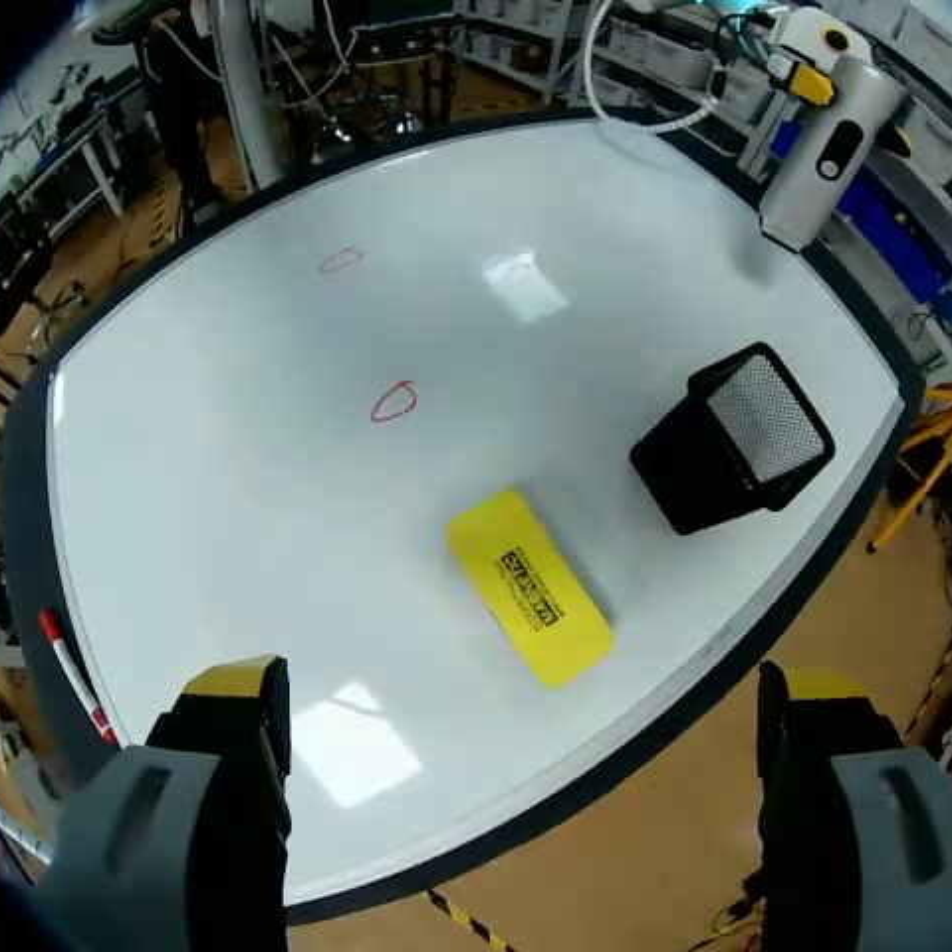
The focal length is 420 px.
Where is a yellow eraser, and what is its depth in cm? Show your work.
Pixel: (516, 566)
Endpoints: (476, 508), (584, 669)
Apparent size = √((584 − 476)² + (669 − 508)²) = 194 px
True size ≈ 10.8 cm
Distance = focal length × true size ÷ apparent size = 420 × 10.8 ÷ 194 = 23.4 cm
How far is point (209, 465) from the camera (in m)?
0.239
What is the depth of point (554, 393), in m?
0.286
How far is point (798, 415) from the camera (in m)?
0.203
